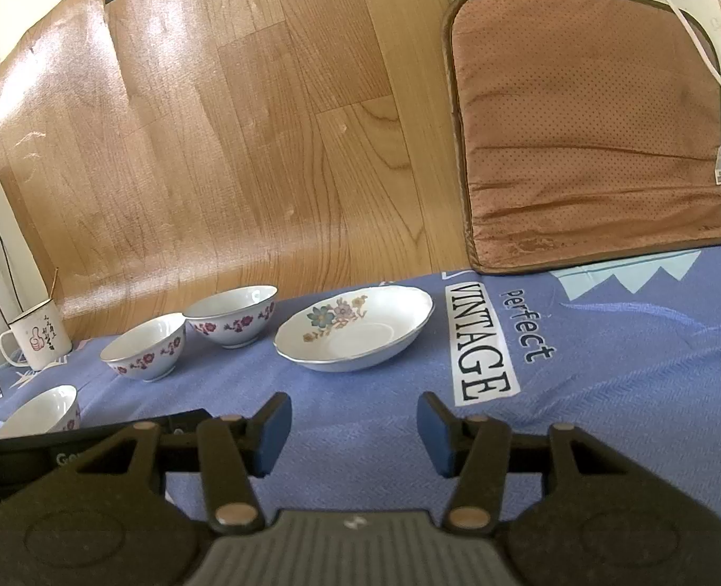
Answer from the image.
| more distant: point x=197, y=35 or point x=222, y=485 | point x=197, y=35 |
| sensor-to-point x=181, y=453 distance | 8 cm |
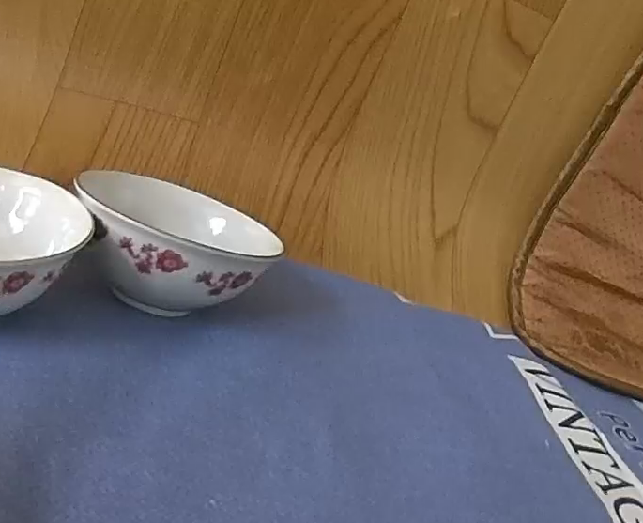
| more distant: point x=9, y=341 or point x=447, y=117 | point x=447, y=117 |
| sensor-to-point x=398, y=416 distance | 27 cm |
